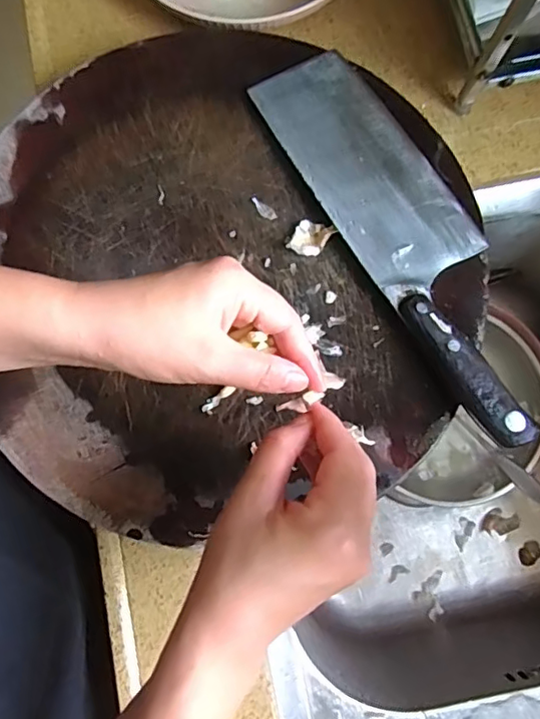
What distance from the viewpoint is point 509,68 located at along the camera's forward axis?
1.371ft

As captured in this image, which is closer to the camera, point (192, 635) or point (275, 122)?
point (192, 635)

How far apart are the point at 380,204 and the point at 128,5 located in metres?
0.284

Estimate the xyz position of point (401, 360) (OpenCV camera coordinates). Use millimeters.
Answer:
(86, 0, 371)

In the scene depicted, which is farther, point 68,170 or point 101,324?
point 68,170

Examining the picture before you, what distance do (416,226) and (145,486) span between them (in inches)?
9.68

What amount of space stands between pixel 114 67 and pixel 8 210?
0.130 meters

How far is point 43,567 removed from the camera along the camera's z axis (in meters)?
0.339

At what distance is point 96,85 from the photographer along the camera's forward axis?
1.342ft

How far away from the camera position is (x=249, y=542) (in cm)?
24.5

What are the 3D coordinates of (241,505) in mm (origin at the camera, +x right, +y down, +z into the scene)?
(-13, 66, 256)

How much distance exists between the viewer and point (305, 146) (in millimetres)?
394

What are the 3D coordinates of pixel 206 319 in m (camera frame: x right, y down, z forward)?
(-0.028, -0.018, 0.253)

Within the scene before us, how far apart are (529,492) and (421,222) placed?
12.24 inches

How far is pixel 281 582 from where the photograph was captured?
0.782 feet

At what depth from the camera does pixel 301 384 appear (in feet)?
0.917

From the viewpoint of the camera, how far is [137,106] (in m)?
0.406

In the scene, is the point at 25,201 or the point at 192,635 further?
the point at 25,201

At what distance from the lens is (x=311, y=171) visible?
38.8 cm

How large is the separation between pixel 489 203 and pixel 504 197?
0.016 m

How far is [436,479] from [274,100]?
0.378 metres
